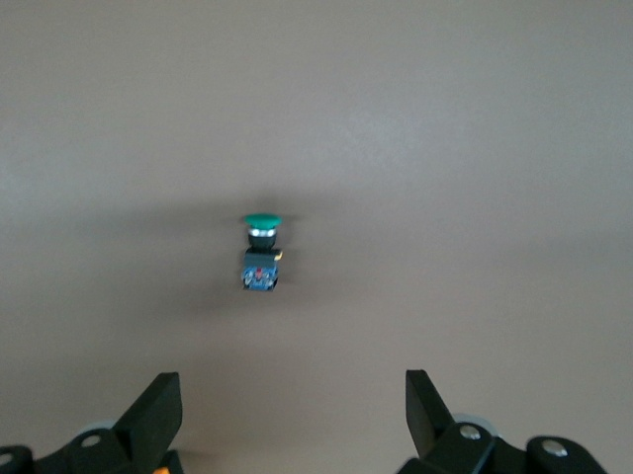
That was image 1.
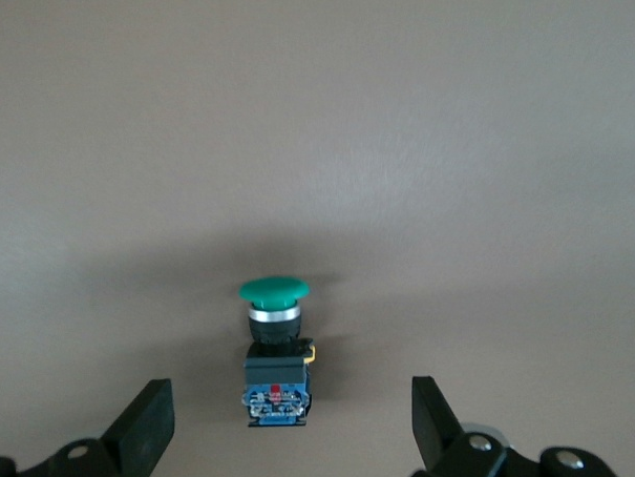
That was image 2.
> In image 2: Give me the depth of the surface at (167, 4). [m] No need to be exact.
0.23 m
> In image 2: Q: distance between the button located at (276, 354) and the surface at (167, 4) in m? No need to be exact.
0.21 m
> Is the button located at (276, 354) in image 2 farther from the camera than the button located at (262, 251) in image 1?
no
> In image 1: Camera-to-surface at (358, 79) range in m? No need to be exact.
0.39 m
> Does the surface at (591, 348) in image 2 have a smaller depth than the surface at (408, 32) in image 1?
yes
